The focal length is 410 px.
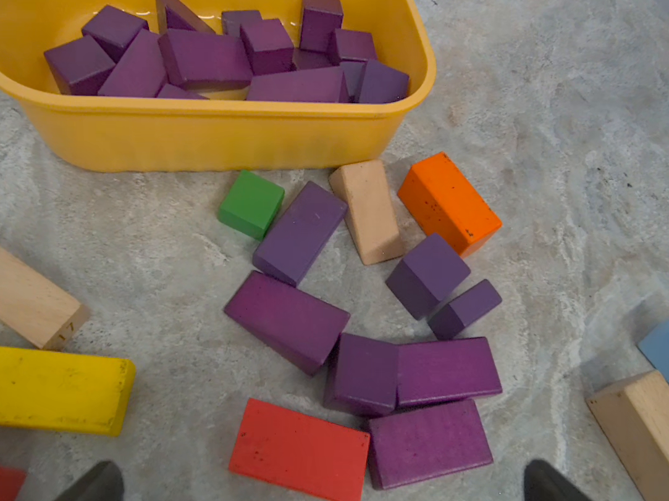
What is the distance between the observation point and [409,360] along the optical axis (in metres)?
0.220

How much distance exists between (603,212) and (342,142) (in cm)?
21.4

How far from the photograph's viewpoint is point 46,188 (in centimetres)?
23.2

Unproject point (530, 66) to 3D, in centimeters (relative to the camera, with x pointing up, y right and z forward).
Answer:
(16.0, 18.1, 38.5)

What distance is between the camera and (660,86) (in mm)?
415

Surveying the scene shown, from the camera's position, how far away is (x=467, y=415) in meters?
0.214

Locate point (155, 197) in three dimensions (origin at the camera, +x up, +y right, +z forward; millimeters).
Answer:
(30, -107, 245)

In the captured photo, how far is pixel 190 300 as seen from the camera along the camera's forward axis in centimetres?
22.3

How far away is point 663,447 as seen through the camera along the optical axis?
0.698 ft

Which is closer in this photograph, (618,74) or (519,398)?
(519,398)

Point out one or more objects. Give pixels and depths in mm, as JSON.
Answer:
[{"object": "yellow bar", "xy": [6, 386], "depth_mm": 174}, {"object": "orange block", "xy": [449, 204], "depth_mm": 253}, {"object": "yellow storage bin", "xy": [189, 136], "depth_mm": 218}, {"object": "red block", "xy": [298, 451], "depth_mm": 189}, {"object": "grey marbled table", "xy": [639, 121], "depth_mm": 381}, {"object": "green cube", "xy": [251, 204], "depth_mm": 240}]

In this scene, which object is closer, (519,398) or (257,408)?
(257,408)

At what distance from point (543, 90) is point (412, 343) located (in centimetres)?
26.7

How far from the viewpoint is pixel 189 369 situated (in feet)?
0.682

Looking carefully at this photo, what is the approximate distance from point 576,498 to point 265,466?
0.136 meters

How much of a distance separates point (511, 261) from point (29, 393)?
10.76 inches

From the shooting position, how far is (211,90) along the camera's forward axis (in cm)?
26.7

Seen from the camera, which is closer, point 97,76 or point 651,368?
point 97,76
